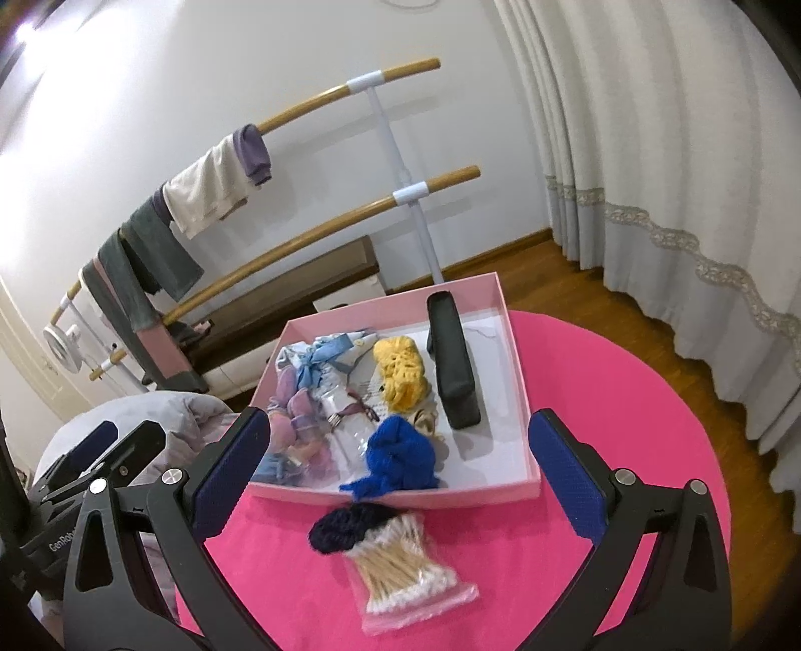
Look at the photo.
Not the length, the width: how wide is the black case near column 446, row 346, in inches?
1.1 inches.
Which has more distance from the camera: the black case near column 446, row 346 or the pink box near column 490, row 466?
The black case.
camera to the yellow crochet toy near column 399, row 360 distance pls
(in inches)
11.4 inches.
